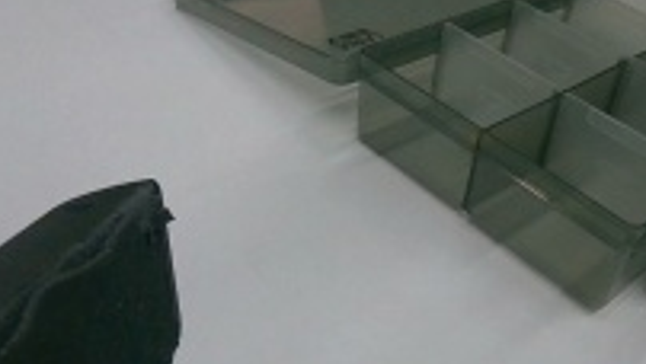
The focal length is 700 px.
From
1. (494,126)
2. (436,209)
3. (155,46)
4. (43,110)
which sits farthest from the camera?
(155,46)

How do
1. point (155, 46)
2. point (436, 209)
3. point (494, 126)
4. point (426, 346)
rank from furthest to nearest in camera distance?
point (155, 46)
point (436, 209)
point (494, 126)
point (426, 346)

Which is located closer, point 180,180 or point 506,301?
point 506,301

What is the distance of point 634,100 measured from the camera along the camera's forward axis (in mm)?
286

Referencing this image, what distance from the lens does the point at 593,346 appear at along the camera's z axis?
217 millimetres

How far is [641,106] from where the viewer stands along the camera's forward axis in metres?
0.28

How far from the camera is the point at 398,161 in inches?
11.21

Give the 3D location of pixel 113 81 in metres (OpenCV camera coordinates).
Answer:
(-0.089, -0.043, 0.327)

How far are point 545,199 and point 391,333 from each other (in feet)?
0.22

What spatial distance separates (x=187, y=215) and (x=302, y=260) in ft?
0.15

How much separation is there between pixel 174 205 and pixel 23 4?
173 mm

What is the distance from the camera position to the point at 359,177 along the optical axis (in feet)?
0.93

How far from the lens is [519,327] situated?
0.22 metres

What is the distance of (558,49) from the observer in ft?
1.03

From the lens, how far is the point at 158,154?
0.29m

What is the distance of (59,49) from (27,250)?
0.29 metres

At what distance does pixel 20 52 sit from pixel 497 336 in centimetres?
24.9

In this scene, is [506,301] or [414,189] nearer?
[506,301]

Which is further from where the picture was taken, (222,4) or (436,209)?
(222,4)

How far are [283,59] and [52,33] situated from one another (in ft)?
0.37

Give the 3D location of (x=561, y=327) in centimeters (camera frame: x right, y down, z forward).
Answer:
(8.1, 4.9, 22.3)

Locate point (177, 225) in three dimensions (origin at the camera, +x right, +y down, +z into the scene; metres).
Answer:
(-0.050, 0.016, 0.256)

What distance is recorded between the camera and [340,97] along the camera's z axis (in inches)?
12.96
